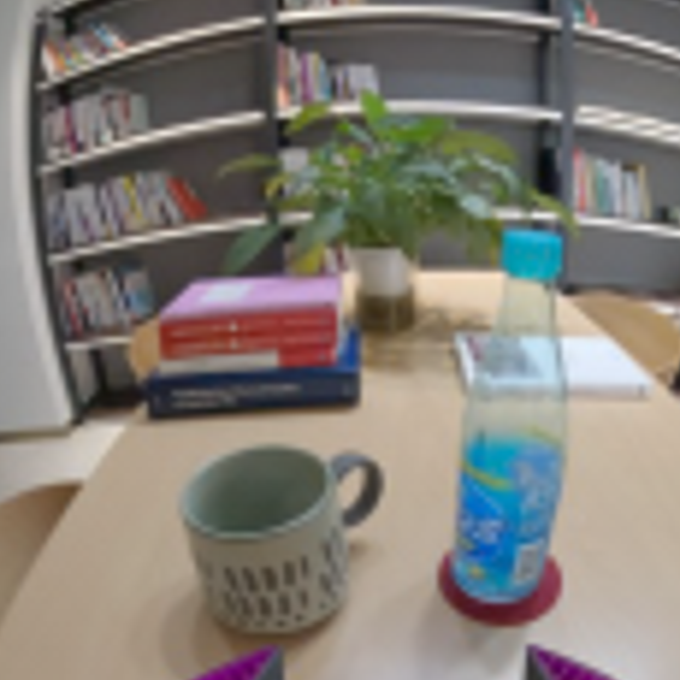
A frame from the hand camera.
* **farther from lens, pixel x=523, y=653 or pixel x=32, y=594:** pixel x=32, y=594
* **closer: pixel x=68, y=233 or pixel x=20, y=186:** pixel x=20, y=186
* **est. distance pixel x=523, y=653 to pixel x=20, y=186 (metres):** 2.3
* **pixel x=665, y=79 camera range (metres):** 1.8
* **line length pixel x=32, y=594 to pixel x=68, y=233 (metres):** 2.2
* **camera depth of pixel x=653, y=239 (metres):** 2.1
